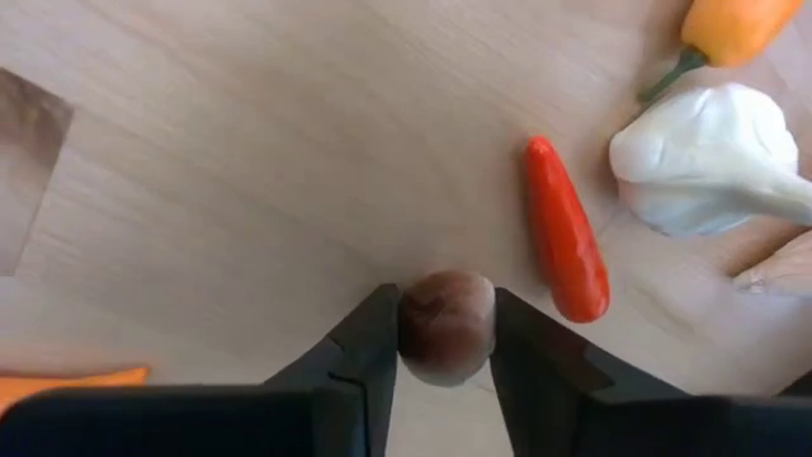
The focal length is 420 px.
If the orange pepper seen at (731, 27) were pushed toward the right edge of the photo, would it get horizontally farther from the red pepper seen at (567, 251)?
1) no
2) yes
2
Counting objects from the left edge of the photo, would the orange pepper seen at (731, 27) be counted before the red pepper seen at (567, 251)?
1) no
2) yes
1
If the robot collected items in top-down order as shown in the photo, which of the red pepper seen at (567, 251) or the orange pepper seen at (731, 27) would be collected later?
1) the red pepper
2) the orange pepper
1
